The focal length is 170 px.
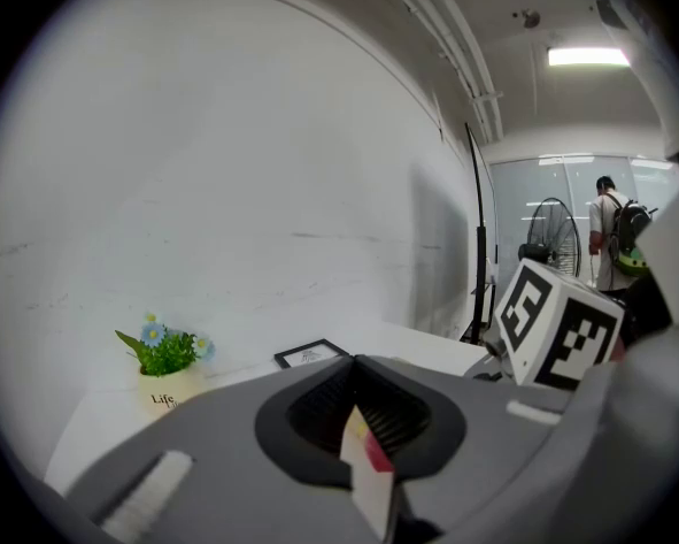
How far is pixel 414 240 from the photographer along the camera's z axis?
2.567ft

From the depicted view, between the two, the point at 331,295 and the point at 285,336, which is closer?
the point at 285,336

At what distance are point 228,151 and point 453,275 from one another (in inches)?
60.24

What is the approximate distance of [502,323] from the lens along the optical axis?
0.111 m

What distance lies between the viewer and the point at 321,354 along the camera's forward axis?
0.405 meters

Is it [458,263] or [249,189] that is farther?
[458,263]

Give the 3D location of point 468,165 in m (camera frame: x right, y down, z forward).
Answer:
(1.704, -1.444, 1.766)

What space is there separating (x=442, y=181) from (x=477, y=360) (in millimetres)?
1212

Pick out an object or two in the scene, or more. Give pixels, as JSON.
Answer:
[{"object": "ceiling light", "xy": [585, 56]}]

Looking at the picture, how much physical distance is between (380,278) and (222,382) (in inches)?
22.18

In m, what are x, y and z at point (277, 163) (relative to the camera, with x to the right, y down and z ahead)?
(-0.151, -0.261, 0.369)

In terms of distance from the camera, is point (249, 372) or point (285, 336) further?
point (285, 336)

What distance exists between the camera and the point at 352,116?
50.1 cm

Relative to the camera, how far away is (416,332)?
1.712 ft

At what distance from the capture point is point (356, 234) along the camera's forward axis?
1.776ft

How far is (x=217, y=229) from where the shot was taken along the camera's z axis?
305 mm

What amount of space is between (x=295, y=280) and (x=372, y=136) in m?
0.618

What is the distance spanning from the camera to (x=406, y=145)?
728mm
